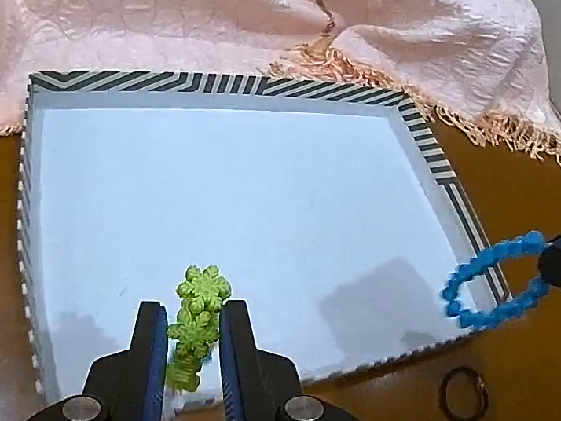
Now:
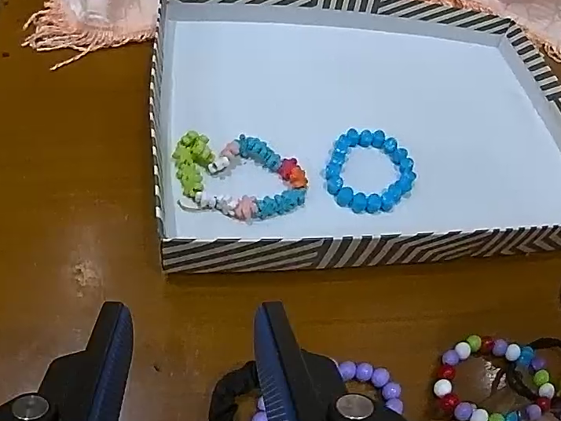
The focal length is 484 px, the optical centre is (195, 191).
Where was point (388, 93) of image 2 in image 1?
[269, 191]
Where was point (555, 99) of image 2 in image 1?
[444, 184]
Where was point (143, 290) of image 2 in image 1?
out of view
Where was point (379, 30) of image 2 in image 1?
[262, 110]
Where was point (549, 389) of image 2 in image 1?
out of view
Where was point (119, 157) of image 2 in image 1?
out of view
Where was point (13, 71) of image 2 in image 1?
out of view
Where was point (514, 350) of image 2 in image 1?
out of view
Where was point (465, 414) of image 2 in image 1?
out of view
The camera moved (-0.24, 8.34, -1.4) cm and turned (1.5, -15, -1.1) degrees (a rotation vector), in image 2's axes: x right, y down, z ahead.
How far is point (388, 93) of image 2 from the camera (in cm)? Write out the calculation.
In image 1: (269, 191)
Lens distortion: too large to triangulate
Depth by eye ≈ 33.4 cm
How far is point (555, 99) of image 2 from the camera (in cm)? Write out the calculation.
In image 1: (444, 184)
Lens distortion: too large to triangulate
Depth by eye ≈ 31.6 cm
